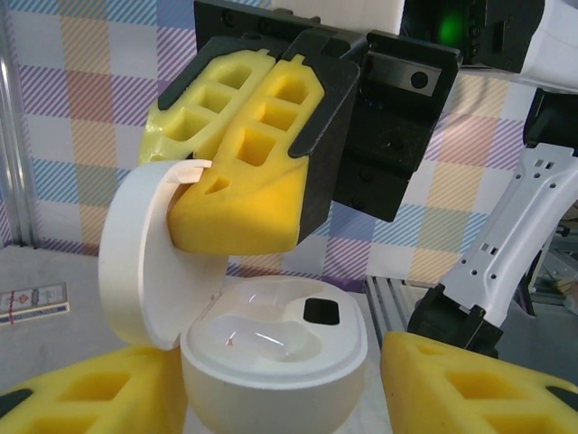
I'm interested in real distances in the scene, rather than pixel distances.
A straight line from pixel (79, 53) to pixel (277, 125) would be 712 millimetres long.
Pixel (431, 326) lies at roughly 382 millimetres from the camera.
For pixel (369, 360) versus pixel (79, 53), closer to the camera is pixel (369, 360).
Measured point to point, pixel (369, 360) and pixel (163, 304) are 491 millimetres apart.
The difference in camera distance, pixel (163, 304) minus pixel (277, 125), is -24 millimetres.
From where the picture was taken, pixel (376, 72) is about 130 millimetres away.
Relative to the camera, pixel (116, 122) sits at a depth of 679 millimetres.
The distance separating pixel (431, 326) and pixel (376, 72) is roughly 330 millimetres.
